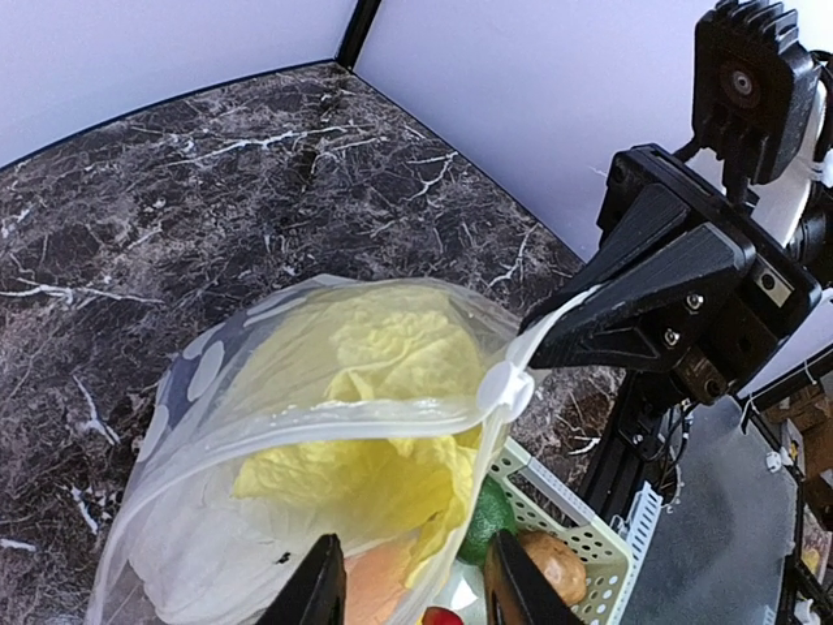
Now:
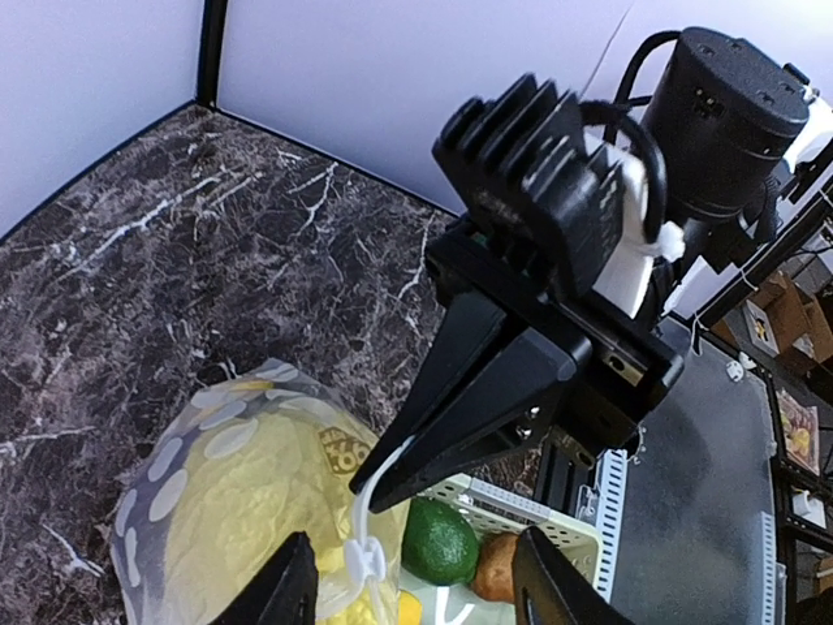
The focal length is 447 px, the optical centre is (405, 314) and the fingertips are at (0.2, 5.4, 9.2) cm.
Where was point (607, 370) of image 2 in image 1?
[756, 289]
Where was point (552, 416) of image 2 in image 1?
[701, 326]
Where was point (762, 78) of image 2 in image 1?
out of view
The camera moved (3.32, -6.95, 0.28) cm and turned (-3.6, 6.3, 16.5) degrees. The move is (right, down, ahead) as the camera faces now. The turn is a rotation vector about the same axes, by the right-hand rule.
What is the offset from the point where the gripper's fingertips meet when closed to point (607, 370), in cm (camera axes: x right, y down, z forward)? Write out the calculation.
Same point in image 1: (756, 289)
Lens distortion: too large to triangulate
Depth by eye ≈ 14.2 cm
Right of the camera ≈ 6.9 cm
Down from the camera ≈ 1.9 cm
From the fingertips = (right, down, depth) − fingertips = (6.9, 1.9, 14.2) − (0.2, 5.4, 9.2) = (6.7, -3.5, 5.0) cm
Between the fingers? no
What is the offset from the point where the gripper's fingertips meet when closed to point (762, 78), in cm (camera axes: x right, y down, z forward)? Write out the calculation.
Same point in image 1: out of view, so can't triangulate
Depth by eye ≈ 10.4 cm
Right of the camera ≈ 12.3 cm
Down from the camera ≈ -8.1 cm
From the fingertips = (right, down, depth) − fingertips = (12.3, -8.1, 10.4) − (0.2, 5.4, 9.2) = (12.1, -13.5, 1.2) cm
Between the fingers? no
